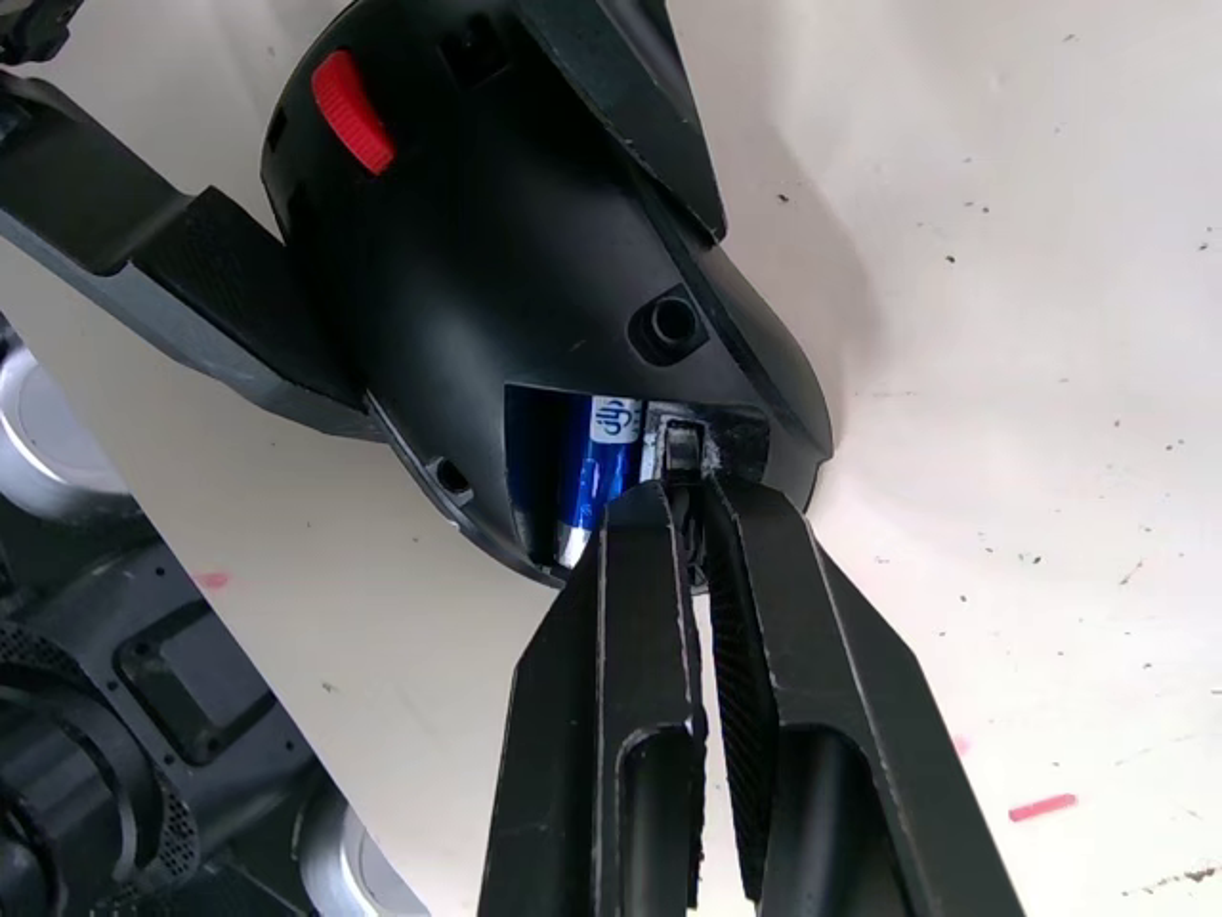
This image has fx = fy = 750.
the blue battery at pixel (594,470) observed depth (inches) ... 4.3
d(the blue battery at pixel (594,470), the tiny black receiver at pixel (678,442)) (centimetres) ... 1.3
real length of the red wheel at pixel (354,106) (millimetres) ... 17
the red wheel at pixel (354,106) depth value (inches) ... 3.9
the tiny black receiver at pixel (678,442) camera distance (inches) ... 4.1
